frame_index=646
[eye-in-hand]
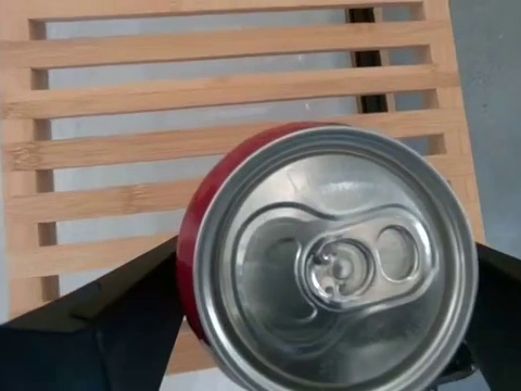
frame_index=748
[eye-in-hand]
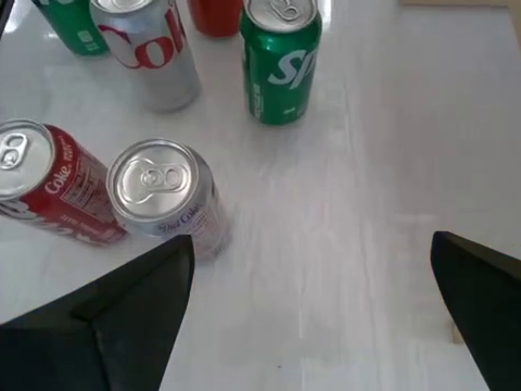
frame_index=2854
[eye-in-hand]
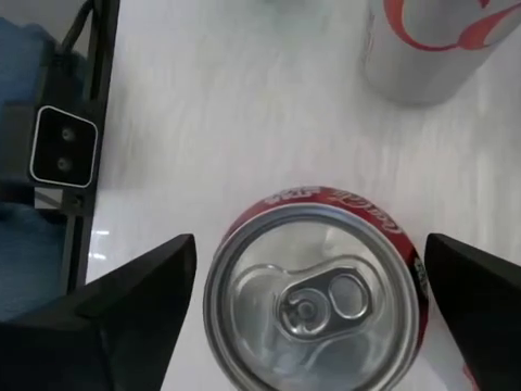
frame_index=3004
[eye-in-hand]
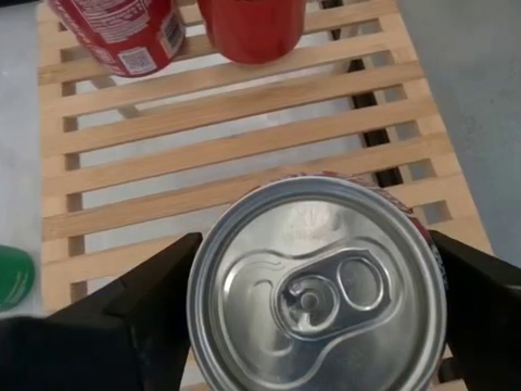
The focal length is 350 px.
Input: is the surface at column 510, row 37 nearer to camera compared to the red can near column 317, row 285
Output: no
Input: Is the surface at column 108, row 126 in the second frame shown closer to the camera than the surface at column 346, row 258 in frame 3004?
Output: no
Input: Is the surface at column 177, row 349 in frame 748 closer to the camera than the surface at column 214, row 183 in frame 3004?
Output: no
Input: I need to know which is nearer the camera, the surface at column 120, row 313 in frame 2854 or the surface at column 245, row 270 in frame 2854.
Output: the surface at column 120, row 313 in frame 2854
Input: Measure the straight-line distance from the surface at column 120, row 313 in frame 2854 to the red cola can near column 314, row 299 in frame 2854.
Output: ~46 millimeters
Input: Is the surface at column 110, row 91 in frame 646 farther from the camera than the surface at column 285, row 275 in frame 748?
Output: no
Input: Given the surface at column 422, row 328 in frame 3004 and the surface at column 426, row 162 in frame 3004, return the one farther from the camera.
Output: the surface at column 426, row 162 in frame 3004
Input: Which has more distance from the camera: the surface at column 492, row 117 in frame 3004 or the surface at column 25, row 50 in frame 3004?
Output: the surface at column 492, row 117 in frame 3004
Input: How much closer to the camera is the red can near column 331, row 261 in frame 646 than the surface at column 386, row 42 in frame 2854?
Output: 76 millimeters
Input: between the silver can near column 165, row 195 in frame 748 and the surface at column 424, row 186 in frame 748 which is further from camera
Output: the surface at column 424, row 186 in frame 748
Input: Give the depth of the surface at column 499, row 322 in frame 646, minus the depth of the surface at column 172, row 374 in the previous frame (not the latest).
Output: -144 millimeters
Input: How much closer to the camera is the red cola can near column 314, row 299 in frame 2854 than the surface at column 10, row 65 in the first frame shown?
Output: 100 millimeters
